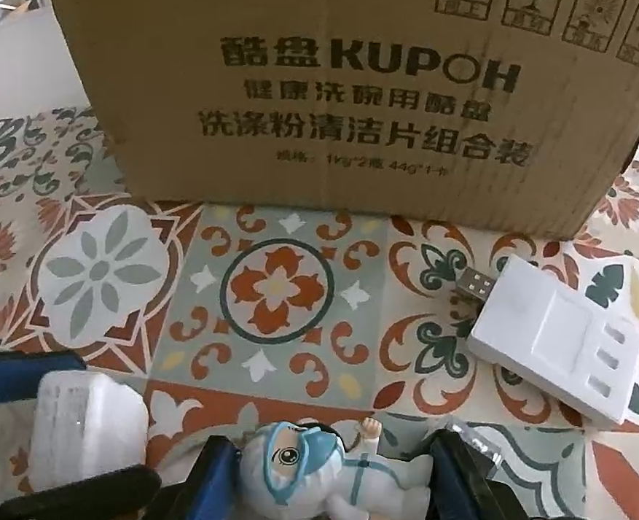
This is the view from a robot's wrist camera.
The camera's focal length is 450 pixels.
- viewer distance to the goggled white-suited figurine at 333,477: 100 mm.
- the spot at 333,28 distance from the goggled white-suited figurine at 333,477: 134 mm.
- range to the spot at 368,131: 171 mm.
